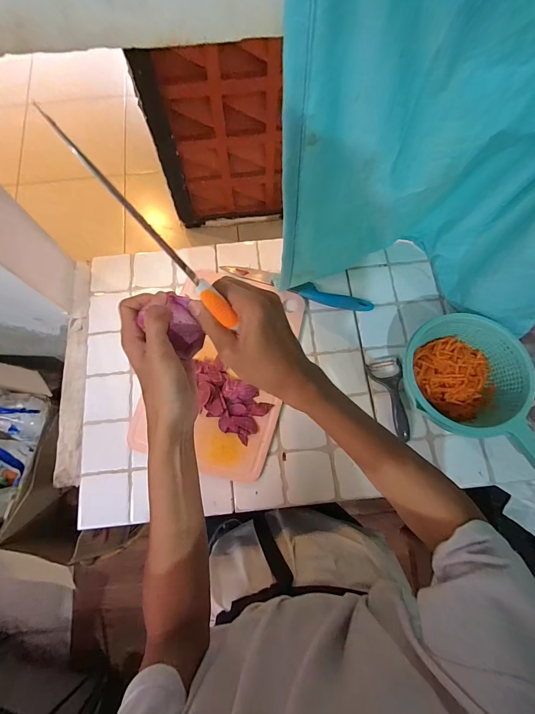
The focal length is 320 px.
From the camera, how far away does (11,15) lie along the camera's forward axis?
220mm

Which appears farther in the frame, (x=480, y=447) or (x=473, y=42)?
(x=480, y=447)

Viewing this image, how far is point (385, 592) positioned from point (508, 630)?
17.1 cm

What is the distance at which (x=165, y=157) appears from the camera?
4.461 feet

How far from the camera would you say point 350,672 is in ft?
0.89

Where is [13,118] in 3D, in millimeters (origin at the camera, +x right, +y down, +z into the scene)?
(-1485, -1387, 1904)

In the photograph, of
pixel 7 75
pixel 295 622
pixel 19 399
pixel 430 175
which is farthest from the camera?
pixel 7 75

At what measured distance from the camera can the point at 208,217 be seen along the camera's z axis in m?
1.71

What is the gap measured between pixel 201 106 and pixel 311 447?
4.345 ft

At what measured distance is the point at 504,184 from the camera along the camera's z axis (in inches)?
17.30

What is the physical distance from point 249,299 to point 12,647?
1723 millimetres

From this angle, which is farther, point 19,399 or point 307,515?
point 19,399

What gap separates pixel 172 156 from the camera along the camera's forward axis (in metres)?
1.36

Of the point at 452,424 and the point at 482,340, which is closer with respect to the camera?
the point at 452,424

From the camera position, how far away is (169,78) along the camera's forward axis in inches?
43.81

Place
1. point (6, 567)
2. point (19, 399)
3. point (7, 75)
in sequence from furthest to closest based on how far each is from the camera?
1. point (7, 75)
2. point (6, 567)
3. point (19, 399)

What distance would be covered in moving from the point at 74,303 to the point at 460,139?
65.6cm

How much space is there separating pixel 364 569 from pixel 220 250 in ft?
1.96

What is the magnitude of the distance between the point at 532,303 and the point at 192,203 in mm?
1513

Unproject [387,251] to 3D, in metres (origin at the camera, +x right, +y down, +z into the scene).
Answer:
(0.234, -0.204, 0.646)

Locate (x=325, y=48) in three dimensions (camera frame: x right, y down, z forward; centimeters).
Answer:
(4.2, -22.6, 24.7)

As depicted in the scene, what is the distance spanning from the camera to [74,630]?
1.21 meters

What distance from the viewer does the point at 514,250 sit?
1.482 ft
